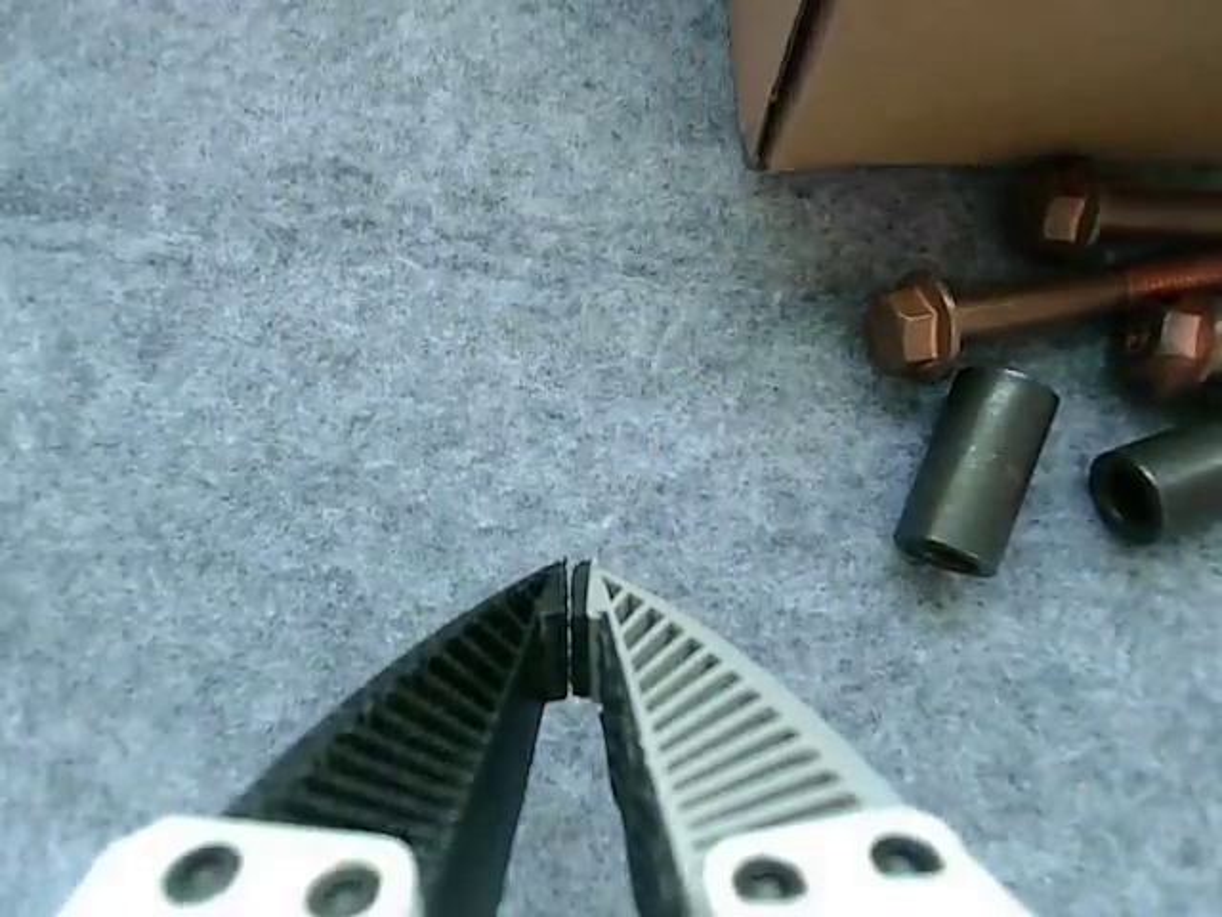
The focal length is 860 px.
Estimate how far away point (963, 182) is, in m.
0.164
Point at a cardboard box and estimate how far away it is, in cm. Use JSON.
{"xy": [846, 81], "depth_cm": 13.5}
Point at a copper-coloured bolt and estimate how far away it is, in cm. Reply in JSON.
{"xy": [1169, 344], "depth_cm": 14.7}
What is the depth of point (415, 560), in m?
0.147
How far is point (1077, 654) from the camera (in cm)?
14.8
